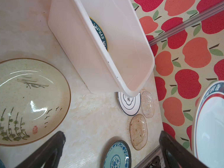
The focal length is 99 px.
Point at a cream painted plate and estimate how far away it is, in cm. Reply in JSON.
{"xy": [18, 100], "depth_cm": 22.9}
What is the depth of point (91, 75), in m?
0.309
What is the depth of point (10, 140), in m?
0.197
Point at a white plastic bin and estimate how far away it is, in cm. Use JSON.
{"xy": [79, 51], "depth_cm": 27.6}
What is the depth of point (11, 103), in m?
0.219
